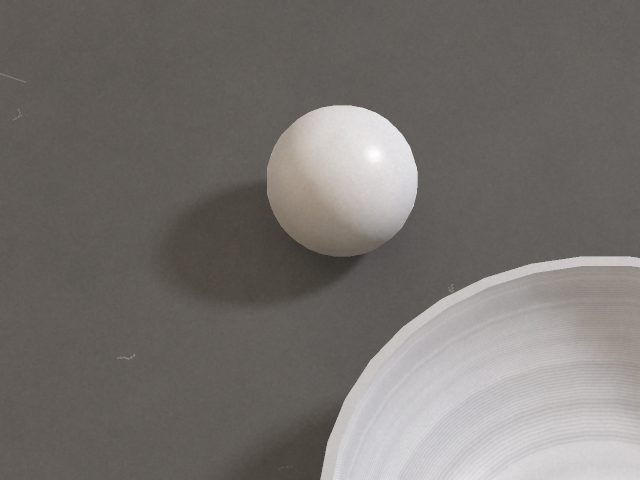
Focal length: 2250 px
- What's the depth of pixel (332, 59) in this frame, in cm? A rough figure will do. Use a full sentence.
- From the look of it, pixel (332, 59) is 68 cm from the camera.
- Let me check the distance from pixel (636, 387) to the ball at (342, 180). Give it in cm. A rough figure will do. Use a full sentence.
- The distance from pixel (636, 387) to the ball at (342, 180) is 10 cm.
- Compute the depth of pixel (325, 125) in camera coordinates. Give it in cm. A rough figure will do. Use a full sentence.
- Pixel (325, 125) is at a depth of 61 cm.
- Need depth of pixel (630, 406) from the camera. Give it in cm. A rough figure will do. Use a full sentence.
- From the look of it, pixel (630, 406) is 60 cm from the camera.
